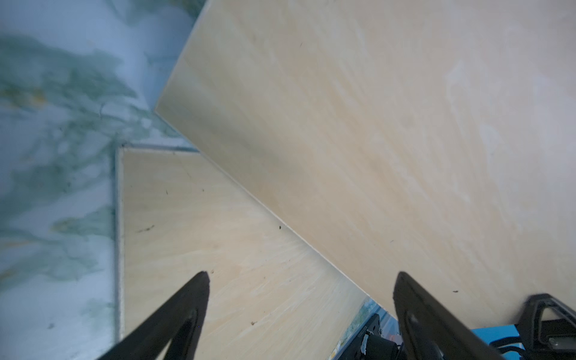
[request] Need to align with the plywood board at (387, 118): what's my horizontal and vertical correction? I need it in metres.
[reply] 0.059 metres to the right and 0.056 metres up
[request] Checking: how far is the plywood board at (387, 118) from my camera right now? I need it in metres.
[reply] 0.134 metres
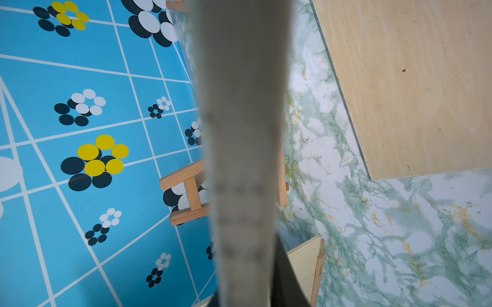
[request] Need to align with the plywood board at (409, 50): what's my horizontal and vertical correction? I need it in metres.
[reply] 0.224 metres to the right and 0.089 metres up
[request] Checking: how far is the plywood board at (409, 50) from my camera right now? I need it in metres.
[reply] 0.248 metres
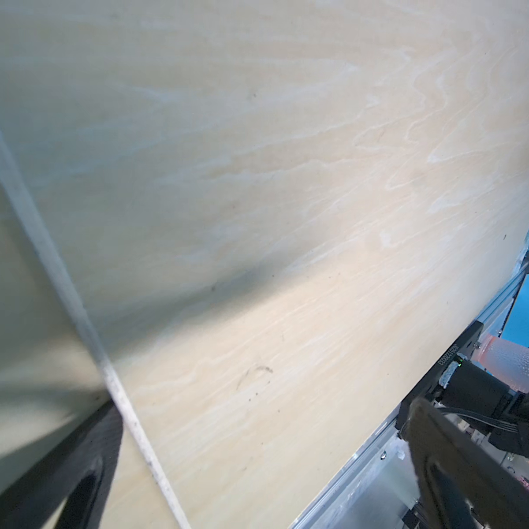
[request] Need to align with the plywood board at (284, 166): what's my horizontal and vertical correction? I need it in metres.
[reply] 0.009 metres to the right and 0.066 metres up
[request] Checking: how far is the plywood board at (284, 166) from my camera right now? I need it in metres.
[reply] 0.099 metres
